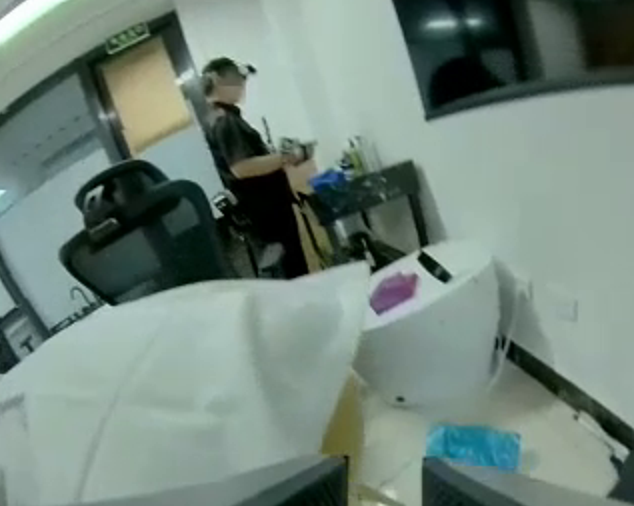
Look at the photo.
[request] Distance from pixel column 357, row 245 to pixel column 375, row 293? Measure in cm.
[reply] about 57.9 centimetres
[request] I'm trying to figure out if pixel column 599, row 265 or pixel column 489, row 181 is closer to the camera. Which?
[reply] pixel column 599, row 265
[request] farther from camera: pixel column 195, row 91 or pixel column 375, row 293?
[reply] pixel column 195, row 91
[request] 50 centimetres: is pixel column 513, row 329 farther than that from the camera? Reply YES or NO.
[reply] YES
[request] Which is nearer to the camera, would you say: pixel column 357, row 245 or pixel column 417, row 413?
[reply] pixel column 417, row 413
